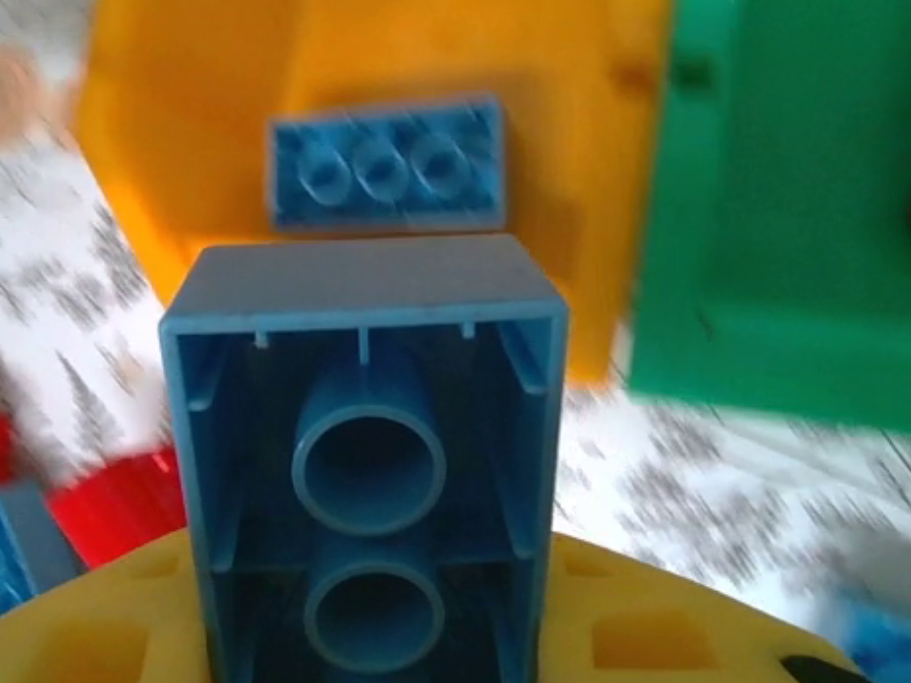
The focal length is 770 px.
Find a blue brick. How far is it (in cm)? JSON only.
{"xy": [4, 554], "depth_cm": 23.5}
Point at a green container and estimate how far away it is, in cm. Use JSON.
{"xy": [795, 298], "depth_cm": 18.5}
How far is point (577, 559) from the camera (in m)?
0.081
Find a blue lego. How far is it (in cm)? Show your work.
Pixel: (366, 386)
Edge pixels: (185, 493), (551, 493)
Apparent size = 551 - 185 = 366 px
Physical size ≈ 3.2 cm
Depth = focal length · physical size / apparent size = 770 · 3.2 / 366 = 6.7 cm
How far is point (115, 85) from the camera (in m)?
0.170
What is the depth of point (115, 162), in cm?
17.2
